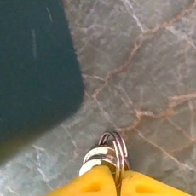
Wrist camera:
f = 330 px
[request] Compute the depth difference, the point at (91, 67) minus the point at (13, 108). (in millimetres) Tell me briefly.
[reply] Depth-wise, the point at (91, 67) exceeds the point at (13, 108) by 31 millimeters.
[request] Along the viewing direction, how far away is the key near (111, 152) (millimetres)? Tell me briefly.
[reply] In this image, the depth of the key near (111, 152) is roughly 97 millimeters.
[request] Tell me how far into the scene the point at (159, 88) sits, measured from the camera. (in millimetres) Tell me briefly.
[reply] Relative to the camera, the point at (159, 88) sits at a depth of 89 millimeters.
[request] What's the distance to the point at (91, 71) from the camera position (millimetres)? Tell me briefly.
[reply] The point at (91, 71) appears at a camera distance of 94 millimeters.
[request] What's the depth to the point at (126, 93) (millimetres)? Tell me briefly.
[reply] Looking through the camera, the point at (126, 93) is about 92 millimeters away.
